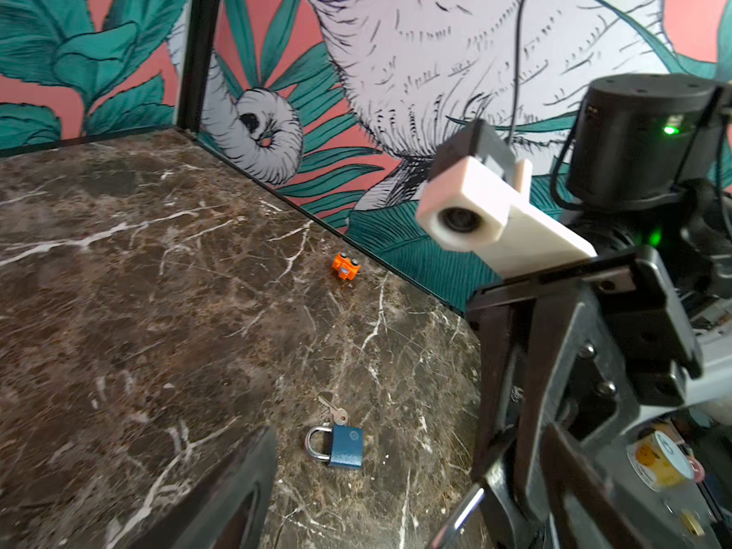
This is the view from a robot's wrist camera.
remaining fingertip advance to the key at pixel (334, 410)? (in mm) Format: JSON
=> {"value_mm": 190}
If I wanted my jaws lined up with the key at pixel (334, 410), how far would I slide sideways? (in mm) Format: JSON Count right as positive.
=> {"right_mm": -80}
